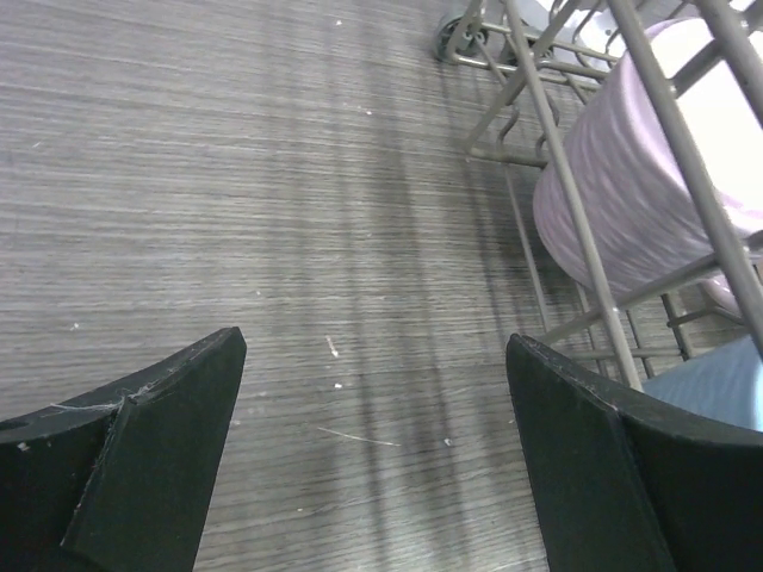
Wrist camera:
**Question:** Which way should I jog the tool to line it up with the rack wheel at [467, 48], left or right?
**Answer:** Right.

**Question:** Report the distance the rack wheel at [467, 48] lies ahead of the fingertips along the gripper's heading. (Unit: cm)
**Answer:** 23.0 centimeters.

